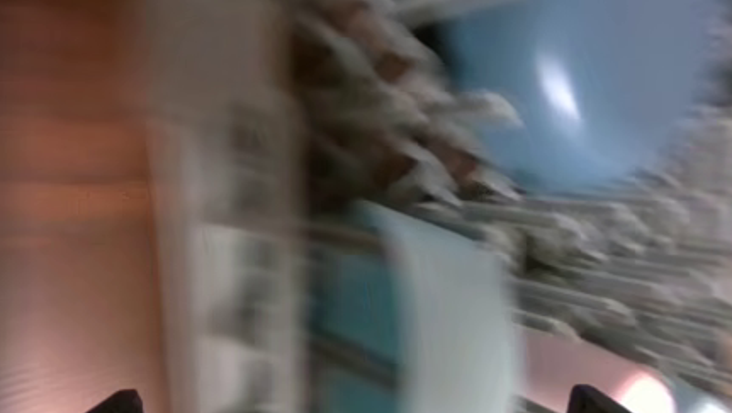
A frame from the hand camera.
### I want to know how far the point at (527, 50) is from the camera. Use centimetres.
Estimated at 24.5 cm.

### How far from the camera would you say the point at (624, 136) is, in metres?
Roughly 0.283 m.

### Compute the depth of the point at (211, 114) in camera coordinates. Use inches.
About 7.6 in.

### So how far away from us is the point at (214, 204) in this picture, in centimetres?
Somewhere near 19.7 cm.

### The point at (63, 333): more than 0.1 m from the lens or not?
Yes.

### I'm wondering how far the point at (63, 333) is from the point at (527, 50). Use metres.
~0.230 m

